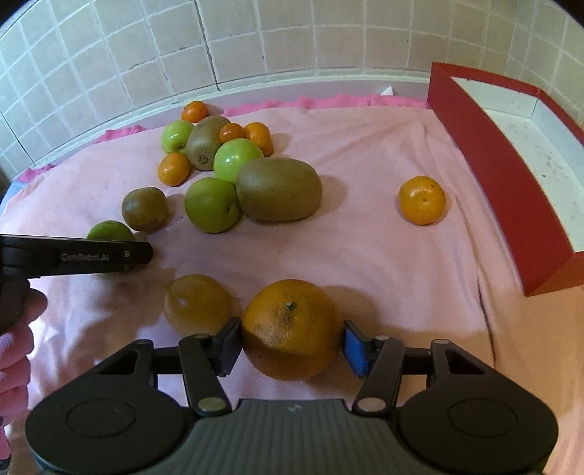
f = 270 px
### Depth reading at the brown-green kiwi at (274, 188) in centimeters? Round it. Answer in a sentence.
In camera coordinates, the brown-green kiwi at (274, 188) has a depth of 20 cm.

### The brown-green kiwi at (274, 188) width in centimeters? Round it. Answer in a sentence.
A gripper closing on the brown-green kiwi at (274, 188) needs an opening of about 7 cm.

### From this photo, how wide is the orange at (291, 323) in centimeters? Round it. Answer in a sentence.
The true width of the orange at (291, 323) is 5 cm.

